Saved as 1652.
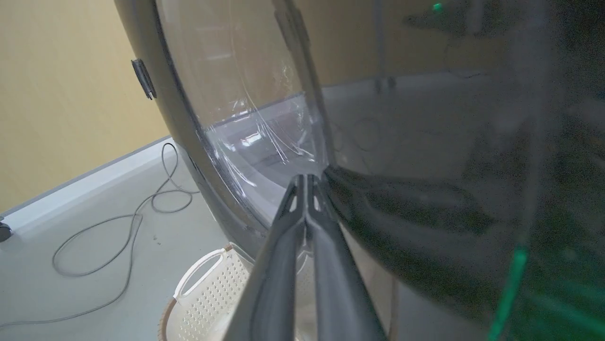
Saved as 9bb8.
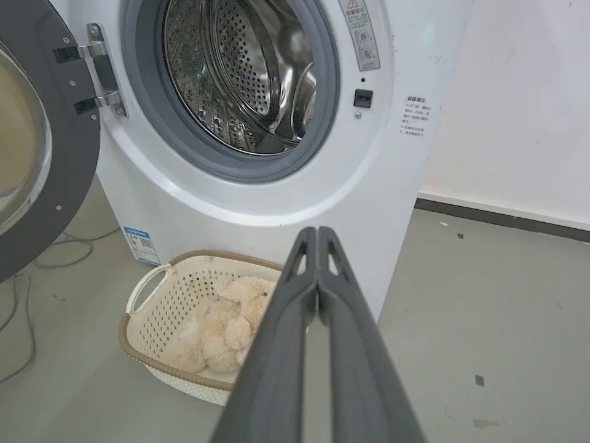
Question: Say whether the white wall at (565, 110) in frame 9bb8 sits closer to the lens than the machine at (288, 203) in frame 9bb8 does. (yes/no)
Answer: no

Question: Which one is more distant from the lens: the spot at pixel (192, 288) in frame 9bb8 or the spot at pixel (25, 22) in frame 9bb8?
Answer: the spot at pixel (192, 288) in frame 9bb8

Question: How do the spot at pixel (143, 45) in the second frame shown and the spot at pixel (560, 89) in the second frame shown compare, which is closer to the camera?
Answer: the spot at pixel (143, 45) in the second frame shown

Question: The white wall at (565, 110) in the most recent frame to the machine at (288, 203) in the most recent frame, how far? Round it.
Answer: around 76 centimeters

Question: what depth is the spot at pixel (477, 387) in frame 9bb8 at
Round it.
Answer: around 56 centimeters

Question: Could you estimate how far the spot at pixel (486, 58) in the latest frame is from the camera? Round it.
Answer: around 69 centimeters

